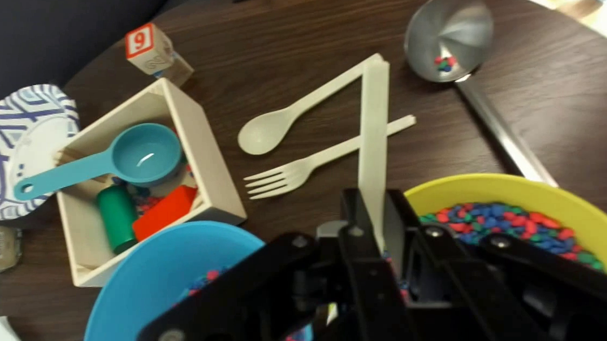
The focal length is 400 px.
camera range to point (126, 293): 30.6 centimetres
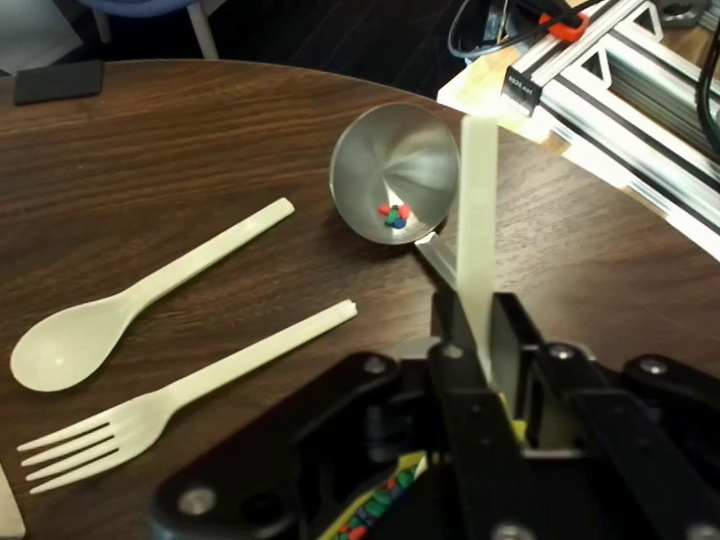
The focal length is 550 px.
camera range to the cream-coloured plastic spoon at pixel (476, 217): 16.4 centimetres
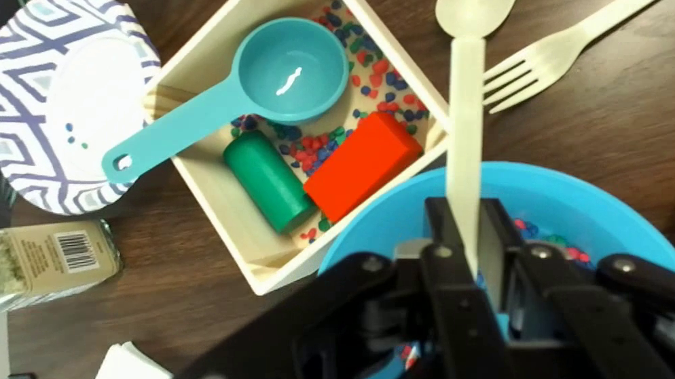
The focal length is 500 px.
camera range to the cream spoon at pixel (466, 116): 16.0 centimetres
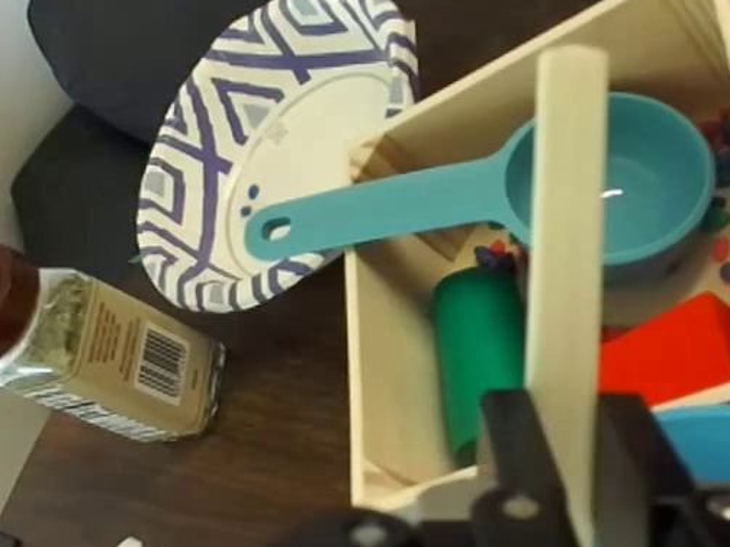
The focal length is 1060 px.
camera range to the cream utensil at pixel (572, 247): 16.5 centimetres
